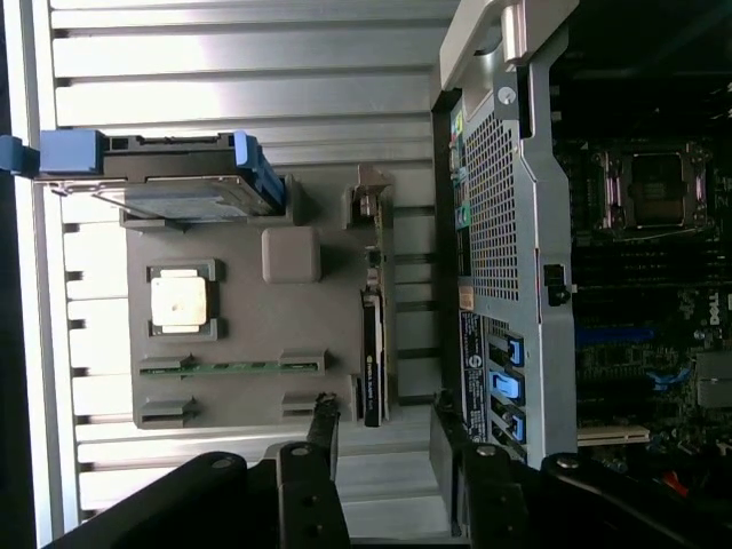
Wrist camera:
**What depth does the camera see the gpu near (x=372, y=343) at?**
roughly 29.8 cm

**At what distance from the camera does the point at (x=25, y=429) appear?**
roughly 37.4 cm

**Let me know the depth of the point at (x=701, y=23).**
roughly 28.3 cm

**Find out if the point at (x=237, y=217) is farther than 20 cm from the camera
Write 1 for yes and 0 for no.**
1

